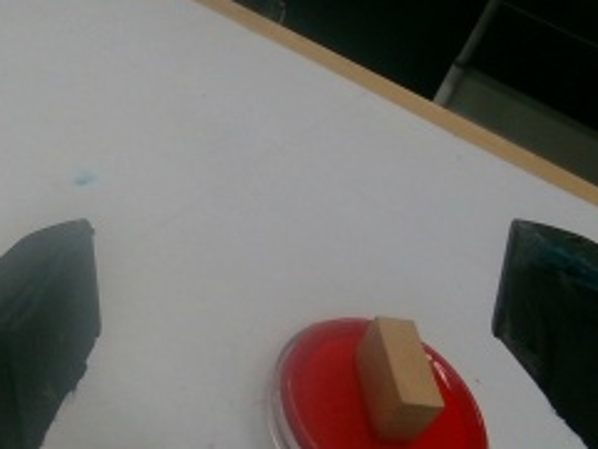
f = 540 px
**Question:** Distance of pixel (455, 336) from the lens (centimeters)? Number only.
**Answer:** 25.3

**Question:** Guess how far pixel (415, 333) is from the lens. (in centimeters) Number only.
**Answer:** 18.6

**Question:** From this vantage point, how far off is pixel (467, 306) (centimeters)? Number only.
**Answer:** 27.3

